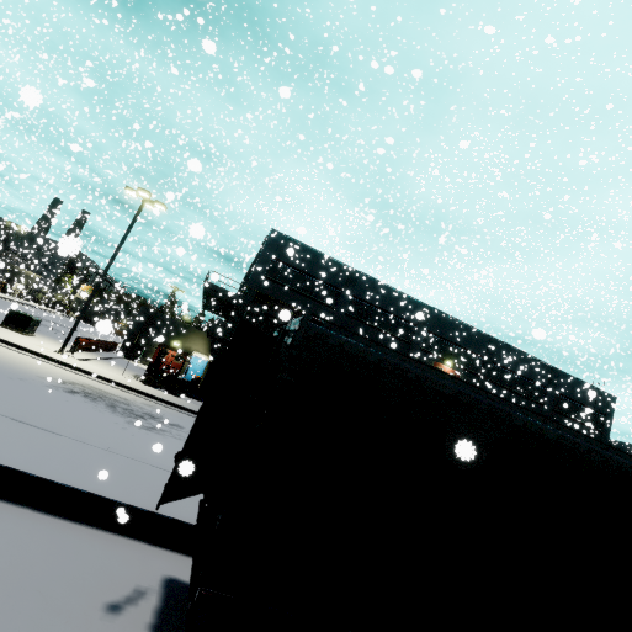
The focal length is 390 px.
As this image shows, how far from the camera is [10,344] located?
18524mm

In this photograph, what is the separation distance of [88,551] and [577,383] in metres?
47.8

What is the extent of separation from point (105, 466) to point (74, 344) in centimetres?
1795

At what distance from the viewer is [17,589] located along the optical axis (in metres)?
4.68

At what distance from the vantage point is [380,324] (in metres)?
36.5

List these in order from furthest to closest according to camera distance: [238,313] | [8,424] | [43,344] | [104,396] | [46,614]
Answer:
[238,313], [43,344], [104,396], [8,424], [46,614]

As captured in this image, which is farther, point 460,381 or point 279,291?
point 279,291

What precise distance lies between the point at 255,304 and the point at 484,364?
2357cm

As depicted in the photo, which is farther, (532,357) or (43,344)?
(532,357)

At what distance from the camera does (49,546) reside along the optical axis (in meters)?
5.68

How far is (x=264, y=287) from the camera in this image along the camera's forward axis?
1326 inches

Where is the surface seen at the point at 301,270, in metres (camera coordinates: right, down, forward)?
(-1.29, -4.13, 34.73)

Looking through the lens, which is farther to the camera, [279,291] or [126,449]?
[279,291]

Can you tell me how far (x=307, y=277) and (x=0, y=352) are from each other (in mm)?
22753

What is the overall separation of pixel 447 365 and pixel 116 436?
32.3 metres

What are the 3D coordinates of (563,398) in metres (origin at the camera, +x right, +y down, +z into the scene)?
(25.82, 8.47, 41.56)

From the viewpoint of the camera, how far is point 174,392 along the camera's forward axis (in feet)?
77.2

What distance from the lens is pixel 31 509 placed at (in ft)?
21.0

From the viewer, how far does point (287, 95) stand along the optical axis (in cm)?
459

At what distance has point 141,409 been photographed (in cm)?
1670

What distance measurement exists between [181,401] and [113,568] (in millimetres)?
17117

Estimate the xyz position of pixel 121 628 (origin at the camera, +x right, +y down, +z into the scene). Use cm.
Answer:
(-223, 357, 474)

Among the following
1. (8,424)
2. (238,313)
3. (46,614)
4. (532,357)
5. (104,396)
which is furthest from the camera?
(532,357)
